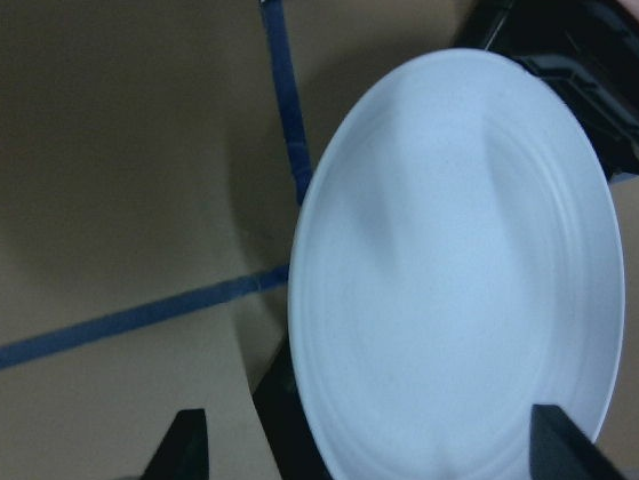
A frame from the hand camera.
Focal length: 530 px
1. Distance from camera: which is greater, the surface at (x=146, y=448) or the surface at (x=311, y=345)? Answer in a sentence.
Between the surface at (x=311, y=345) and the surface at (x=146, y=448), the one that lies farther from the camera is the surface at (x=146, y=448).
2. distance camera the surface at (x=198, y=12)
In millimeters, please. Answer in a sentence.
The camera sees the surface at (x=198, y=12) at a depth of 218 mm.
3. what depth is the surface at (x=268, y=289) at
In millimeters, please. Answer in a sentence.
Along the camera's viewing axis, the surface at (x=268, y=289) is 253 mm out.
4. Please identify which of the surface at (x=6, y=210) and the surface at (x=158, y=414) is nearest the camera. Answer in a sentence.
For the surface at (x=6, y=210) versus the surface at (x=158, y=414), closer to the camera is the surface at (x=6, y=210).
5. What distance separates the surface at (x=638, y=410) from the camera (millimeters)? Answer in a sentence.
The surface at (x=638, y=410) appears at a camera distance of 367 mm.
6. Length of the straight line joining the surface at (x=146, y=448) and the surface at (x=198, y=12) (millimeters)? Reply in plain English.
Straight-line distance, the surface at (x=146, y=448) to the surface at (x=198, y=12): 197 mm.
